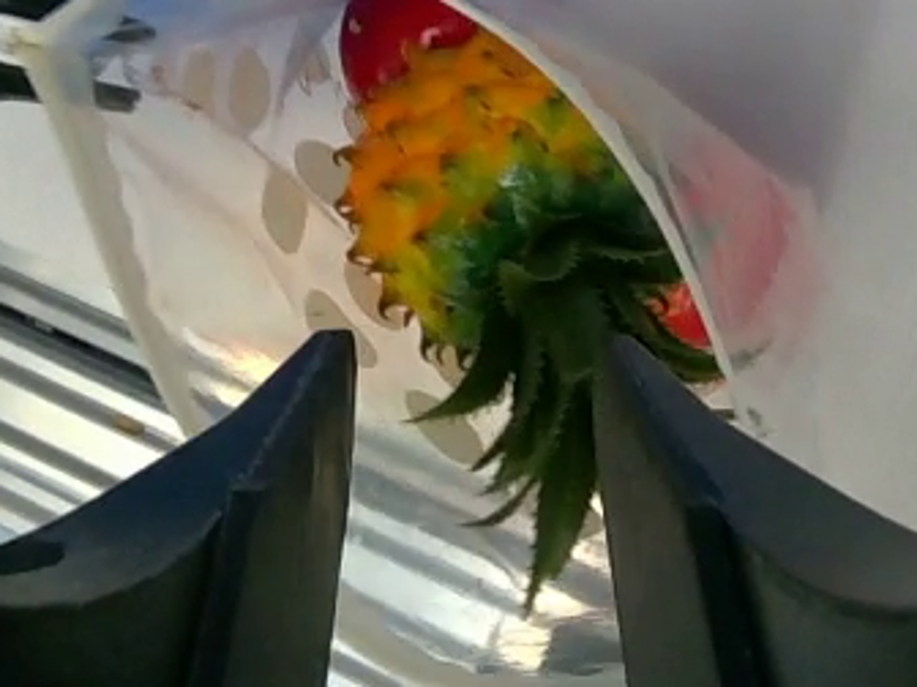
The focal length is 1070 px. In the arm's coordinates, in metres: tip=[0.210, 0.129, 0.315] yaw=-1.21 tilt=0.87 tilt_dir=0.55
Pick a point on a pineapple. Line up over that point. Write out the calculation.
Pineapple: pixel (506, 230)
Spot straight below the gripper: (595, 268)
Gap right in the picture: about -0.026 m
Gap up in the picture: about 0.011 m
Picture right, in the arm's axes = (cos(yaw), sin(yaw)) = (cos(-1.21), sin(-1.21)) = (0.353, -0.936)
Picture up, in the arm's axes = (-sin(yaw), cos(yaw)) = (0.936, 0.353)
Move = gap right * picture right + gap up * picture up = -0.026 * (0.353, -0.936) + 0.011 * (0.936, 0.353) = (0.001, 0.028) m
Goal = tip + move = (0.210, 0.129) + (0.001, 0.028) = (0.211, 0.157) m
Distance to move = sqrt(0.001^2 + 0.028^2) = 0.028 m
Lined up already (within 0.02 m)? 0.028 >= 0.02, so no
